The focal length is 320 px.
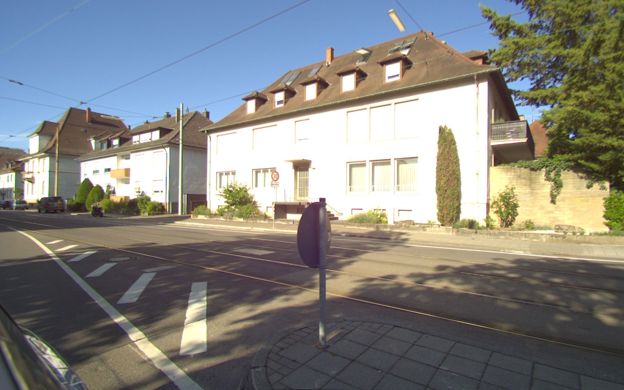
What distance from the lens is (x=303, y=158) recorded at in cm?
2121

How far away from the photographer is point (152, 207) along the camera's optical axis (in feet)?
105

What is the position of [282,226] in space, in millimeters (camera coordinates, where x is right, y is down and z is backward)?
(-1431, 1855, -19012)

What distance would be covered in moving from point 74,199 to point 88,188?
19.4 ft

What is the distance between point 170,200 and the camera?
32.9 m

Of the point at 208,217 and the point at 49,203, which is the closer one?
the point at 208,217

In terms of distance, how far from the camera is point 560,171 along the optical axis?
1438 centimetres

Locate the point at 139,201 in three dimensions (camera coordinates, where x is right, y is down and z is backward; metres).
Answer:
(-16.56, 0.68, -31.97)

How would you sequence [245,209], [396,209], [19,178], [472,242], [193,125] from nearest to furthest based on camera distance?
[472,242] < [396,209] < [245,209] < [193,125] < [19,178]

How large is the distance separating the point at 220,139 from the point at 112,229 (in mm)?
14379

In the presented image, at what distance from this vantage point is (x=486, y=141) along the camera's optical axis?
1555 cm

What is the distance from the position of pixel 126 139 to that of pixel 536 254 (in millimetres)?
45316

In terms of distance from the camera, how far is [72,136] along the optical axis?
54281 mm

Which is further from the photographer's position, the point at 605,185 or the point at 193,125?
the point at 193,125

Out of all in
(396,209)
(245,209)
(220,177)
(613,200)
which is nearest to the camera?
(613,200)

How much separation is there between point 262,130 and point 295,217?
23.8 ft

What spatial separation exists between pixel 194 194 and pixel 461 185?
79.1 ft

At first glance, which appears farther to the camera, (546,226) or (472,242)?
(546,226)

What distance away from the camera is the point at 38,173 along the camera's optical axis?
52.2 meters

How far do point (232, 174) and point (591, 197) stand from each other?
2308cm

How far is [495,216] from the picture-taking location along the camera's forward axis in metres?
16.0

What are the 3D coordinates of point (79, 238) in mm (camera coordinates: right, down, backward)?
(-8199, 1558, -11681)

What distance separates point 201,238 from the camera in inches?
471
